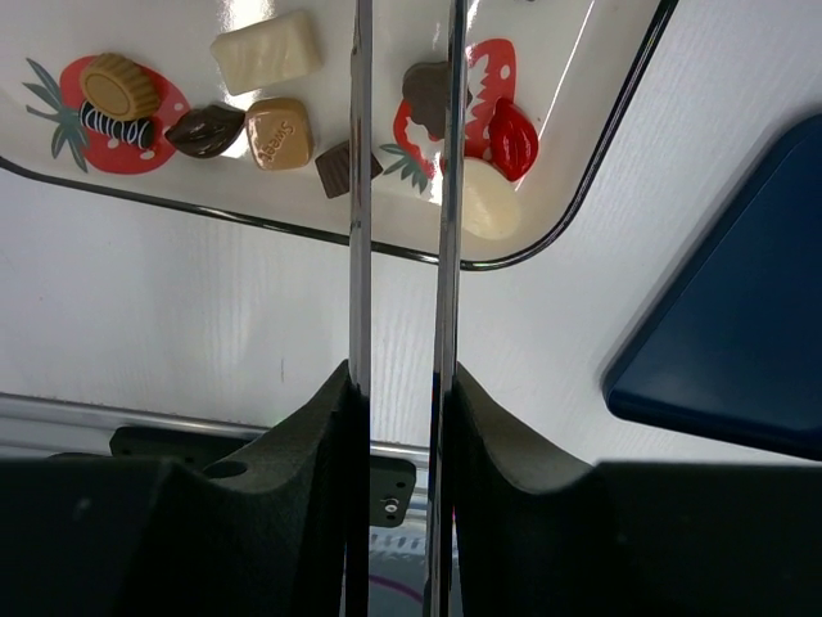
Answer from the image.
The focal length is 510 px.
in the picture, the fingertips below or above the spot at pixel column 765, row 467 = above
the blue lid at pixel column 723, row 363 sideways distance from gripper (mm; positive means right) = 185
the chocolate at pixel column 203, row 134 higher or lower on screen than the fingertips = higher
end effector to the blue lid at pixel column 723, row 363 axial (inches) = 3.1
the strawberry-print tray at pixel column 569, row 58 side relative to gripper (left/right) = right
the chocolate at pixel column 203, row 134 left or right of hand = left
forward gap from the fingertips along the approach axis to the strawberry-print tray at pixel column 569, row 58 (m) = 0.115
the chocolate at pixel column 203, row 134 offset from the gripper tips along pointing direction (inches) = 4.0
